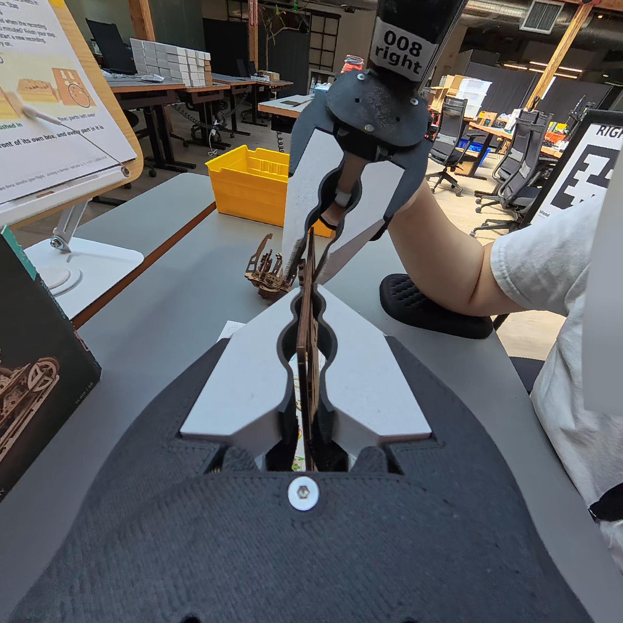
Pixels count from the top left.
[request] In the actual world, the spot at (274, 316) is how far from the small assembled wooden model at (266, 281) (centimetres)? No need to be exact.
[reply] 29
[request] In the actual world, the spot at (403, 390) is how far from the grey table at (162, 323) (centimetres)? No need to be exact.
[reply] 35
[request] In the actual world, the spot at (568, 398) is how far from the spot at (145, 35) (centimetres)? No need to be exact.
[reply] 523
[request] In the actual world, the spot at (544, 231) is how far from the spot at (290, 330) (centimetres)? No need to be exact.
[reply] 35
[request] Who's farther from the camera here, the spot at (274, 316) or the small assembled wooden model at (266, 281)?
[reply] small assembled wooden model at (266, 281)
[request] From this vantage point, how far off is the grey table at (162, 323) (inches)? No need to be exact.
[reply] 14
